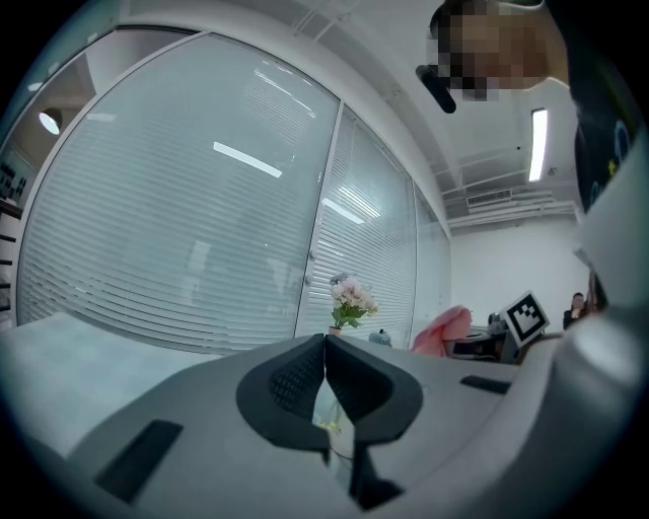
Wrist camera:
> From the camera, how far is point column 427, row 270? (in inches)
57.6in or so.
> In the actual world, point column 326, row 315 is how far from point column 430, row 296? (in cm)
It comes to 149.0cm.
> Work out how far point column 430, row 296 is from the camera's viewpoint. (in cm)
About 150.1cm from the camera.
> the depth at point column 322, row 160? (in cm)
Approximately 66.8cm.
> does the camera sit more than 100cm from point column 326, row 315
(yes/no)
No
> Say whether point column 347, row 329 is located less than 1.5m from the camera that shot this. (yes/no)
Yes
